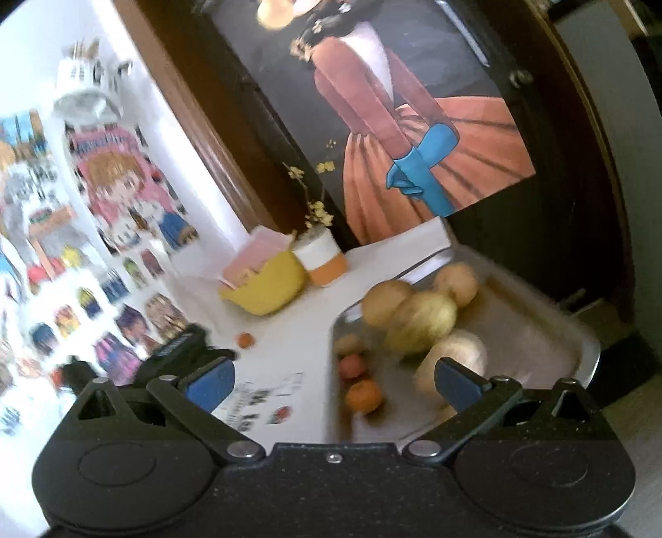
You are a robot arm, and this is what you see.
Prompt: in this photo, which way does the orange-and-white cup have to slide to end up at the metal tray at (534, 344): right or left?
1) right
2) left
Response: 1) right

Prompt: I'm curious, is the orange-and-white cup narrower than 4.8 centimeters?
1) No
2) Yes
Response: 1) No

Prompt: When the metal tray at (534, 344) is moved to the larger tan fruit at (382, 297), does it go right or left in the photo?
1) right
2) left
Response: 2) left

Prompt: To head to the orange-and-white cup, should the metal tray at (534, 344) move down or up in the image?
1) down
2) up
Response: 2) up

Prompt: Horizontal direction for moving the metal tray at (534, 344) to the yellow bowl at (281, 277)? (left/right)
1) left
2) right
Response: 1) left

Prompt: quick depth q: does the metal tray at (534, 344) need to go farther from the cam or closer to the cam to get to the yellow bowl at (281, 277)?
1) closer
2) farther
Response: 2) farther

